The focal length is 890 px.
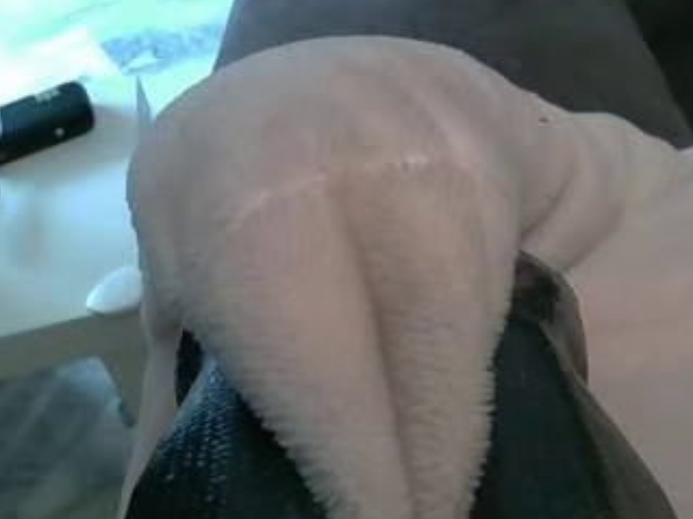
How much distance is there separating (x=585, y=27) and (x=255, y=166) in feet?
1.570

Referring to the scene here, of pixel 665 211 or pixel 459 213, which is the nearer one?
pixel 459 213

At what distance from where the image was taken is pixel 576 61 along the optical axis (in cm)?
46.4

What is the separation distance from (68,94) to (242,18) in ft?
1.295

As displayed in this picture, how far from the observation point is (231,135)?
0.231 ft

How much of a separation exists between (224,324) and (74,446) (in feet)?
3.374

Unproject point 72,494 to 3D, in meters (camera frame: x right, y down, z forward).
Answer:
(-0.307, 0.261, 0.974)

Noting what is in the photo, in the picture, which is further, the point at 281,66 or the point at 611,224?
the point at 611,224

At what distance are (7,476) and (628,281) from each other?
1020 millimetres

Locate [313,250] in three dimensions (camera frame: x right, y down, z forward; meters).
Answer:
(-0.002, -0.001, 0.062)

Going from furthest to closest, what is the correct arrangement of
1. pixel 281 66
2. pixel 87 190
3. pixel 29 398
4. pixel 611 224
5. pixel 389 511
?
pixel 29 398
pixel 87 190
pixel 611 224
pixel 281 66
pixel 389 511

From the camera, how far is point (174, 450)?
0.062m

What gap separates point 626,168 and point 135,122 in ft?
2.558

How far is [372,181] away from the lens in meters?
0.065

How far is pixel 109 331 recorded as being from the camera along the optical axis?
68.1 cm

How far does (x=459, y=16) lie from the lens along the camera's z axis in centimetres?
46.7

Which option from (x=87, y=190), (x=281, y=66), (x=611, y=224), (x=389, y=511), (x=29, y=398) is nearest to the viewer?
(x=389, y=511)

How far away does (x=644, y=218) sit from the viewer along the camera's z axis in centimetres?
12.4

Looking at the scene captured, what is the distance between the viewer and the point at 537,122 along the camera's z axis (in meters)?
0.111

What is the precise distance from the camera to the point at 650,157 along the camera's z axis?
5.30 inches

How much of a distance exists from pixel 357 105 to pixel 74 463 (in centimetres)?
101.2

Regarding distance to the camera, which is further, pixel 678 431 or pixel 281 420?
pixel 678 431

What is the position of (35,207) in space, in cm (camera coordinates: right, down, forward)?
(-28.4, -4.8, 78.3)
